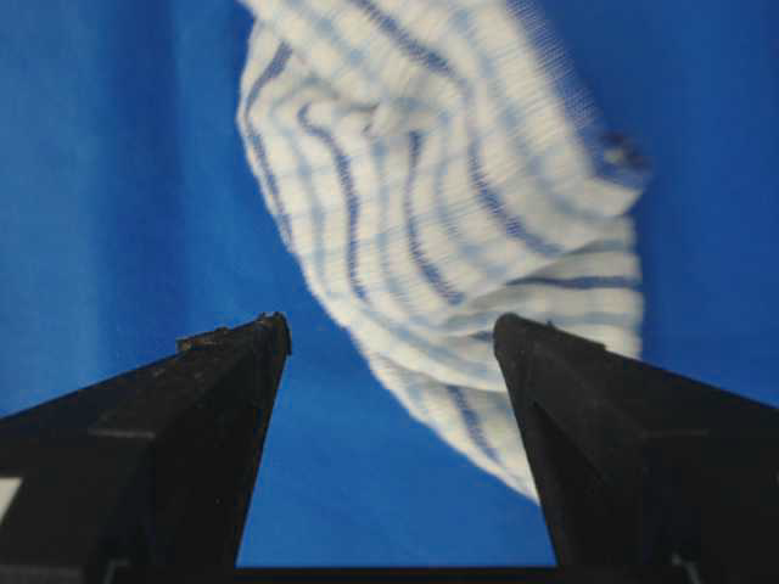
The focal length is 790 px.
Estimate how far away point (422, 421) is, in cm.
25.3
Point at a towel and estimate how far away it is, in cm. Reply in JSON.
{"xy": [437, 184], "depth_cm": 22.1}
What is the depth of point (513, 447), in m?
0.24
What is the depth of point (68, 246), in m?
0.24
